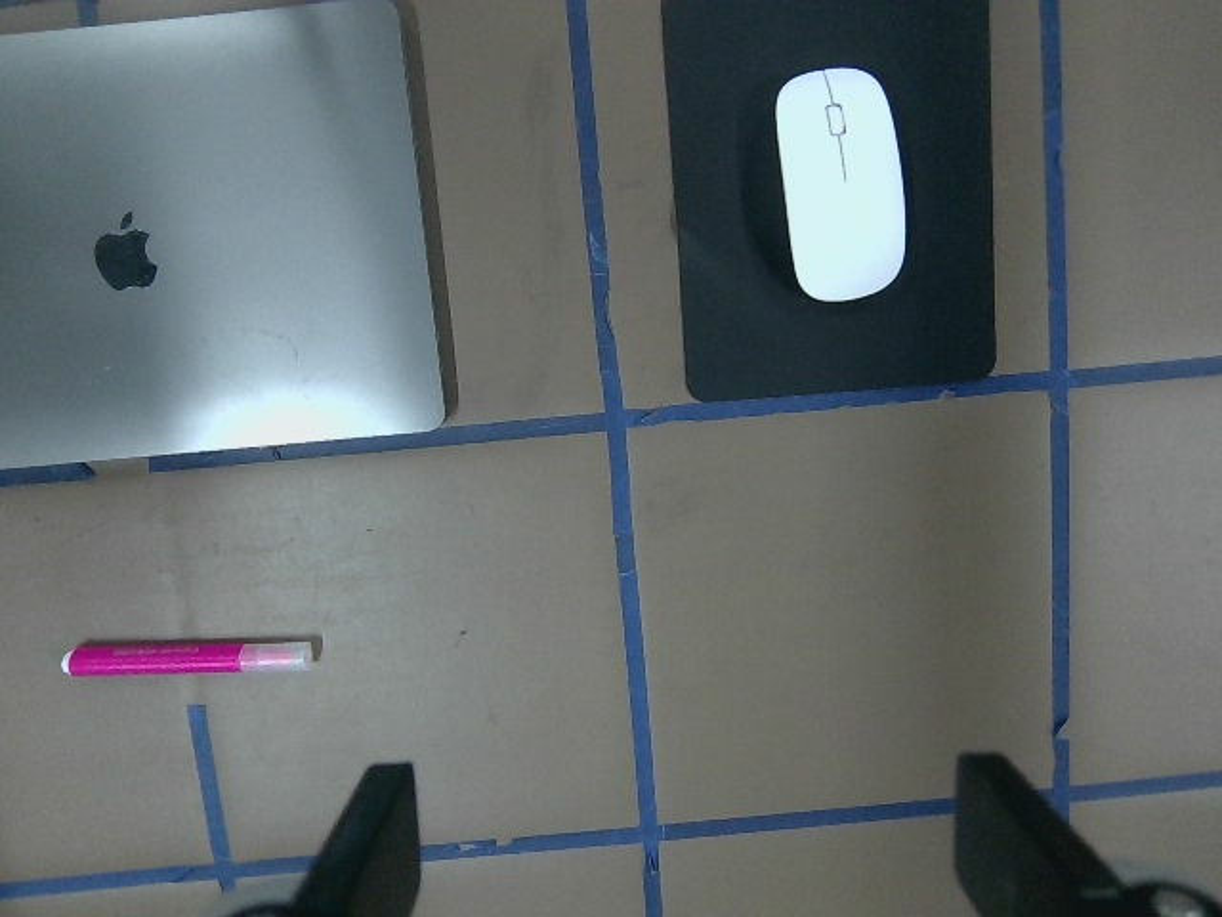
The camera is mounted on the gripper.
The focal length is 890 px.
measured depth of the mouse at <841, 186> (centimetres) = 43.6
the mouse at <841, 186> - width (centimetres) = 5.9
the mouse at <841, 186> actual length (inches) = 4.4
